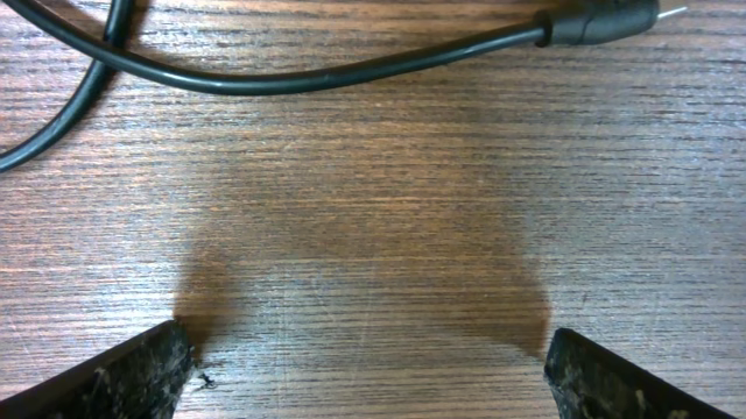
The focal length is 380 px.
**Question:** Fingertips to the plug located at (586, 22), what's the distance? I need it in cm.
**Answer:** 8.3 centimeters

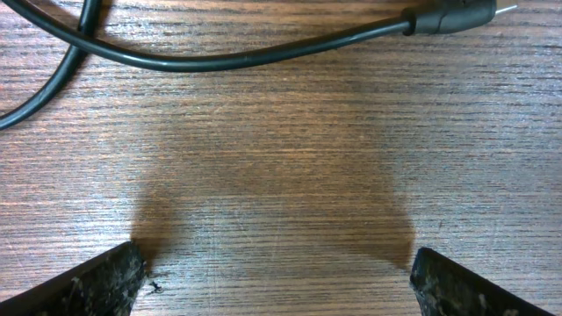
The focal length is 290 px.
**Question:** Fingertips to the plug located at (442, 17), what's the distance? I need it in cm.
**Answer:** 8.3 centimeters

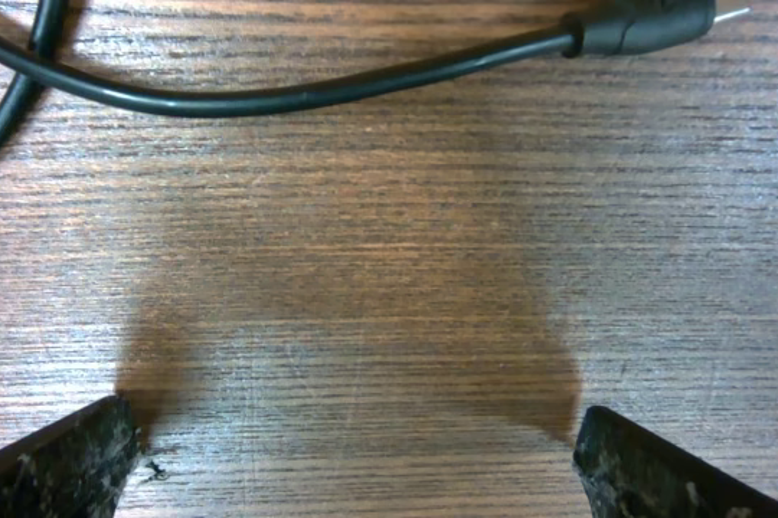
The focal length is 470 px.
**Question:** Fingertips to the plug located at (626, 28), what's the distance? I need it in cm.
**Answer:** 8.3 centimeters

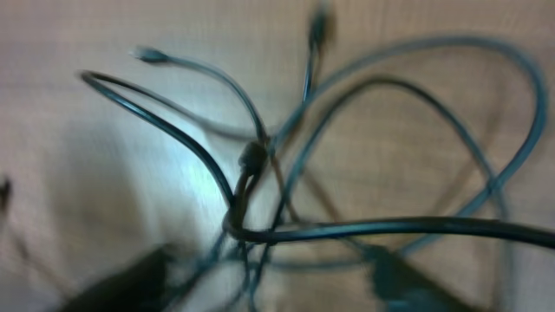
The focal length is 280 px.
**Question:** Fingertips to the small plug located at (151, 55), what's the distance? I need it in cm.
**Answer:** 19.7 centimeters

